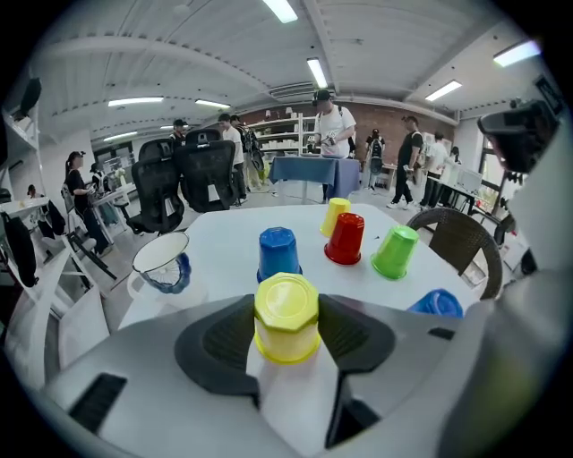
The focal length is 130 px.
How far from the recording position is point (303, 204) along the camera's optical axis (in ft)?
7.234

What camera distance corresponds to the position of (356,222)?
0.666ft

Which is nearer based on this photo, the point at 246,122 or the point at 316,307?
the point at 316,307

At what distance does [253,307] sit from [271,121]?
4.883 meters

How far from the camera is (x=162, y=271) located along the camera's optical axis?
10.6 centimetres

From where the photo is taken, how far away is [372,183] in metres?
3.210

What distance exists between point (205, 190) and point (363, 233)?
1.292 meters

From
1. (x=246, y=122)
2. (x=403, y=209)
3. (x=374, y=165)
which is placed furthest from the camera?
(x=246, y=122)

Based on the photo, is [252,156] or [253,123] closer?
[252,156]

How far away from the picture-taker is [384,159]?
3206mm

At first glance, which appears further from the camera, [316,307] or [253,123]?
[253,123]

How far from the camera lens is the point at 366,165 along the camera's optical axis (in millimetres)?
3272

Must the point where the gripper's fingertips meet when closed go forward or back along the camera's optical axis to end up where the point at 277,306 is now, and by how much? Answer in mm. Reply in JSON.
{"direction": "back", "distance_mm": 24}

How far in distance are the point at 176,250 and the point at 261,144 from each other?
503.3cm

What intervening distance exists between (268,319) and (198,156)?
125.4 centimetres

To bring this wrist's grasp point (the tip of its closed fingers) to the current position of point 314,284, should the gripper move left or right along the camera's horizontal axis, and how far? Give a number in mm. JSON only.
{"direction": "right", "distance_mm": 38}

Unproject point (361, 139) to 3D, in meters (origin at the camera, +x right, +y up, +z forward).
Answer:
(2.250, 2.651, 3.243)

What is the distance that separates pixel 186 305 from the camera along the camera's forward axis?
0.140 metres

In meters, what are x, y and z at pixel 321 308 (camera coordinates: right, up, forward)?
(0.026, -0.055, 0.084)

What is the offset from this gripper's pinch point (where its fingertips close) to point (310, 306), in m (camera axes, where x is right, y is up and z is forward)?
(0.010, -0.001, -0.024)

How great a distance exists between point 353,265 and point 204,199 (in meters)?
1.329

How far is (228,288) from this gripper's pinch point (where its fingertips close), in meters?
0.130

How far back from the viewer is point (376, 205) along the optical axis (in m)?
2.427

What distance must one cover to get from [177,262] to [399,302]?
29.6cm

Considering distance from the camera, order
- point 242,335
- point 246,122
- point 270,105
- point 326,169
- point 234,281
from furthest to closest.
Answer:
point 246,122 > point 270,105 > point 326,169 > point 234,281 > point 242,335

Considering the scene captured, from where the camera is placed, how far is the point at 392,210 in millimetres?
2221

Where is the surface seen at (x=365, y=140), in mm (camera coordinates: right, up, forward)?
(2379, 2595, 3218)
